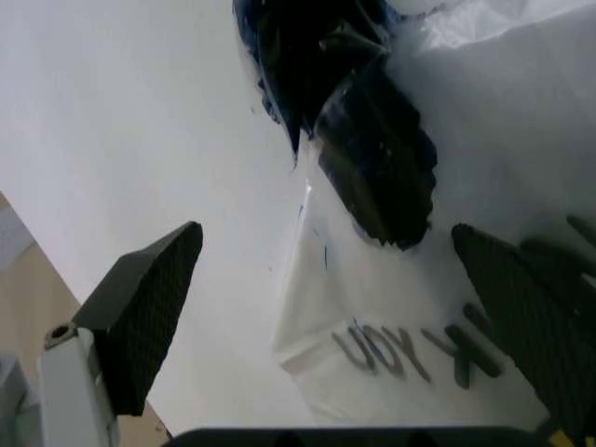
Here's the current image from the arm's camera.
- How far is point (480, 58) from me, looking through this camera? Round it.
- 11 centimetres
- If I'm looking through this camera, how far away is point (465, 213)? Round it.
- 13 centimetres
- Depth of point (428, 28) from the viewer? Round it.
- 12 centimetres
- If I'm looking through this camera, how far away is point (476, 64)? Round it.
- 11 centimetres
